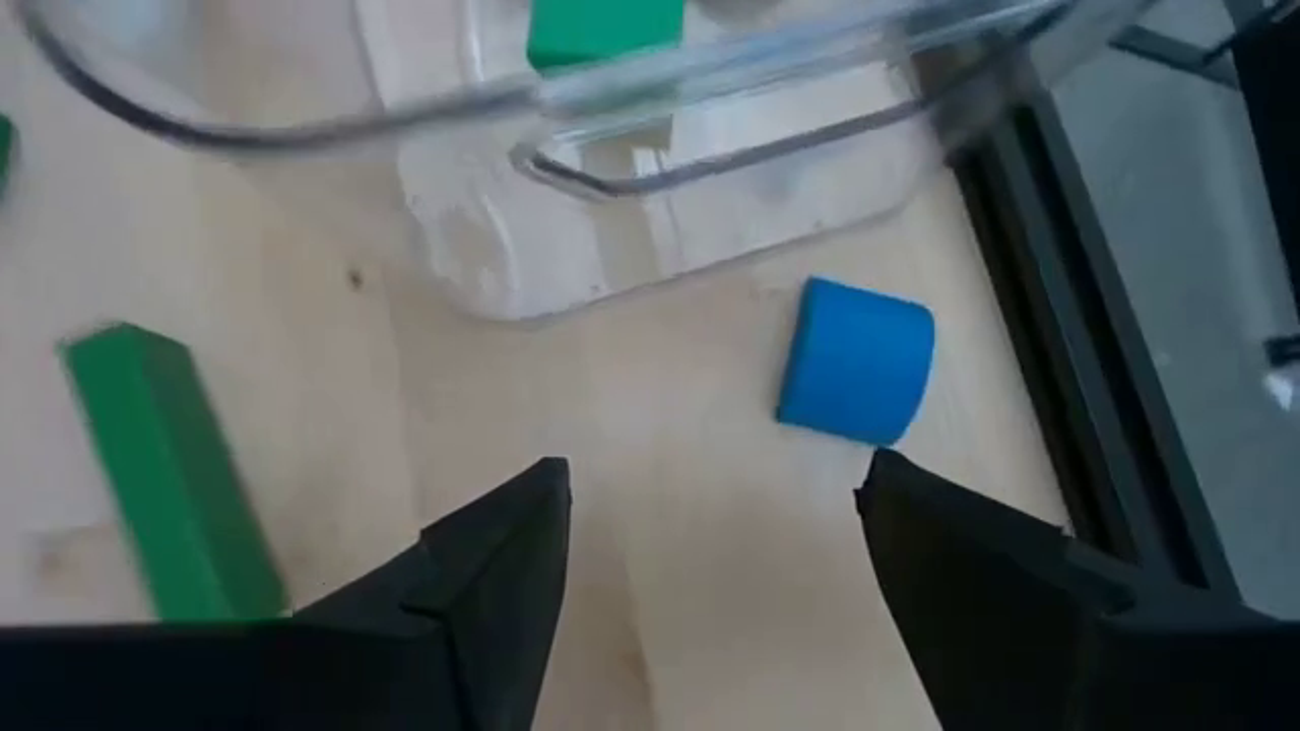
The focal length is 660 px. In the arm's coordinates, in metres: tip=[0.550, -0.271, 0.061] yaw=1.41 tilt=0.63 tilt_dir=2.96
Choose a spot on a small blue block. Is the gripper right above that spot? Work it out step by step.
Small blue block: pixel (864, 331)
Going straight down, the gripper lands at: (693, 505)
Error right in the picture ≈ 0.040 m
Error up in the picture ≈ 0.039 m
Picture right, in the arm's axes = (cos(yaw), sin(yaw)) = (cos(1.41), sin(1.41)) = (0.160, 0.987)
Picture up, in the arm's axes = (-sin(yaw), cos(yaw)) = (-0.987, 0.160)
Move = error right * picture right + error up * picture up = 0.040 * (0.160, 0.987) + 0.039 * (-0.987, 0.160) = (-0.032, 0.046) m
Goal = tip + move = (0.550, -0.271) + (-0.032, 0.046) = (0.518, -0.225) m
Distance to move = sqrt((-0.032)^2 + 0.046^2) = 0.056 m
Lined up (within 0.02 m)? 0.056 >= 0.02, so no
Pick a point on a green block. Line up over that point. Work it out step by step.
Green block: pixel (155, 433)
Going straight down, the gripper lands at: (693, 505)
Error right in the picture ≈ -0.117 m
Error up in the picture ≈ 0.012 m
Picture right, in the arm's axes = (cos(yaw), sin(yaw)) = (cos(1.41), sin(1.41)) = (0.160, 0.987)
Picture up, in the arm's axes = (-sin(yaw), cos(yaw)) = (-0.987, 0.160)
Move = error right * picture right + error up * picture up = -0.117 * (0.160, 0.987) + 0.012 * (-0.987, 0.160) = (-0.031, -0.114) m
Goal = tip + move = (0.550, -0.271) + (-0.031, -0.114) = (0.519, -0.385) m
Distance to move = sqrt((-0.031)^2 + (-0.114)^2) = 0.118 m
Already lined up (within 0.02 m)? 0.118 >= 0.02, so no
